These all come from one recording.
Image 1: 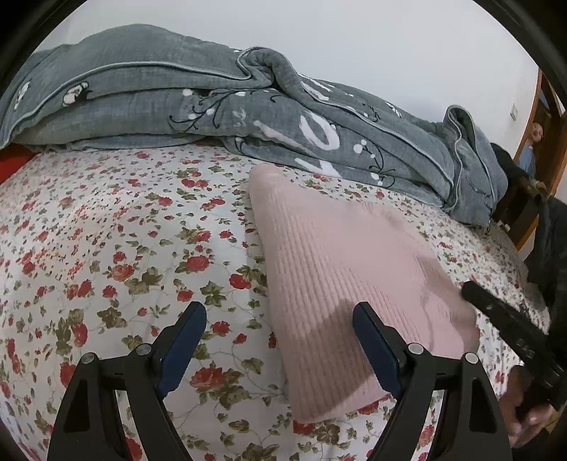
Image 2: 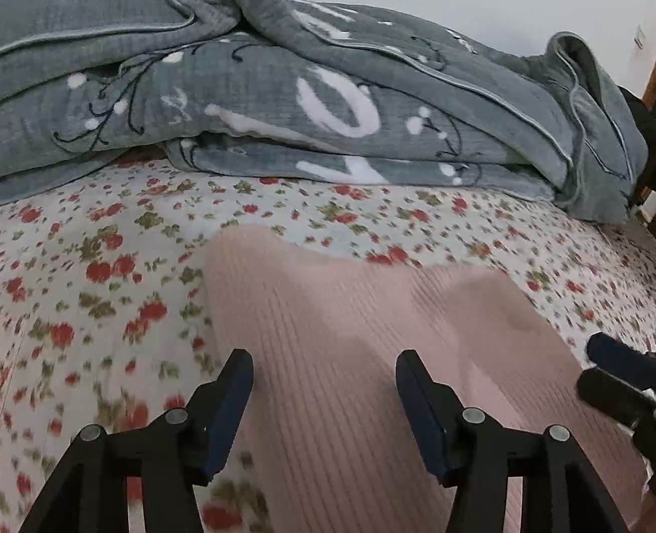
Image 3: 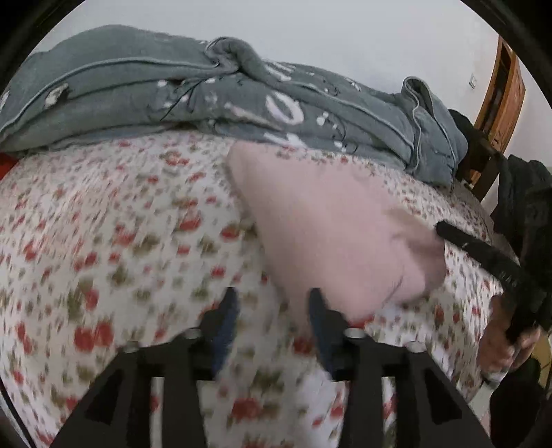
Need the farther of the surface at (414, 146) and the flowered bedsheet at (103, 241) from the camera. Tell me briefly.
Farther: the surface at (414, 146)

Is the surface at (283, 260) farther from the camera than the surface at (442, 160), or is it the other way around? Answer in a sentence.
The surface at (442, 160), it's more distant.

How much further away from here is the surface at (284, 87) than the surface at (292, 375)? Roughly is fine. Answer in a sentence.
It's 26 cm deeper.

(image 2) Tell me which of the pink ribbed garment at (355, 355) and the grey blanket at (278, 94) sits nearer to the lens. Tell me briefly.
The pink ribbed garment, I think.

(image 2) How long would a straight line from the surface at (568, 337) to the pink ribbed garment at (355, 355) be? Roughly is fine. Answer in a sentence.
My estimate is 24 cm.

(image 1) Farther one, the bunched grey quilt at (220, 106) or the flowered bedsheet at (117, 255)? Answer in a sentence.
The bunched grey quilt, it's more distant.

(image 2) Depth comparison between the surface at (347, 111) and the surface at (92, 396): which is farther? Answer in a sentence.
It's the surface at (347, 111).

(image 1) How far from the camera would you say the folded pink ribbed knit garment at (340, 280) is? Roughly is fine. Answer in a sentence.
The depth is 14 cm.

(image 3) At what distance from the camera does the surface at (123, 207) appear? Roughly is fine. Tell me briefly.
Roughly 20 cm from the viewpoint.

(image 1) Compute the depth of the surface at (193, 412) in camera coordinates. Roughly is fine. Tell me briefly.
10 cm, roughly.

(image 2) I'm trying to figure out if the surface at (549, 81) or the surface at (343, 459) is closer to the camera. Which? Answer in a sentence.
It's the surface at (343, 459).

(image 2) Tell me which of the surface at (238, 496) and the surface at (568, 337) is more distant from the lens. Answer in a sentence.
The surface at (568, 337) is more distant.

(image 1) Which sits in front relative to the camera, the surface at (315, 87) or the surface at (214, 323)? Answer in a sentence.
The surface at (214, 323) is in front.

